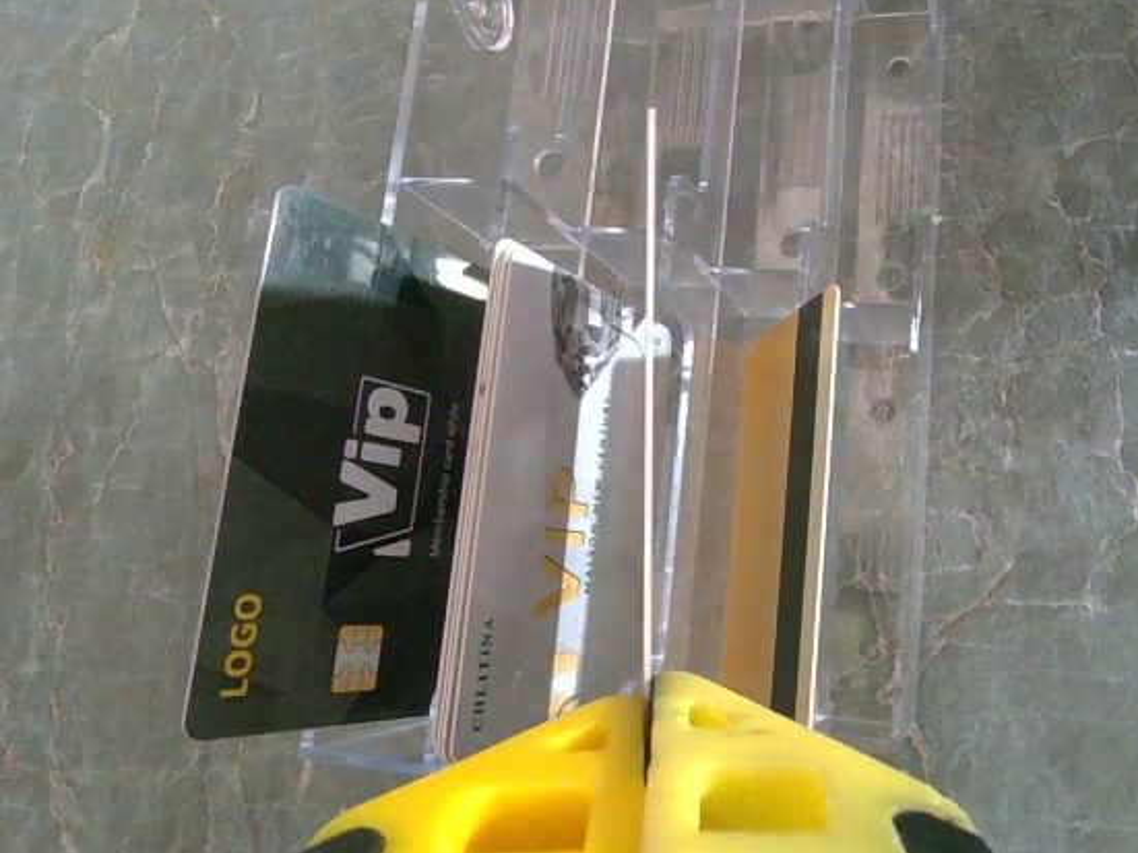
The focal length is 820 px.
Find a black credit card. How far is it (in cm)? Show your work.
Location: (323, 614)
Opposite edges: (305, 727), (388, 230)
Size in pixels = √((388 - 305)² + (727 - 230)²) = 504 px
Real size ≈ 8.4 cm
Distance from the camera = focal length · real size / size in pixels = 820 · 8.4 / 504 = 13.7 cm
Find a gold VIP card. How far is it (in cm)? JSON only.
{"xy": [777, 552], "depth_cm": 16.2}
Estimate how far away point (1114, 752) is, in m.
0.189
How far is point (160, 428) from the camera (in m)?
0.267
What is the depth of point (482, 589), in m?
0.131
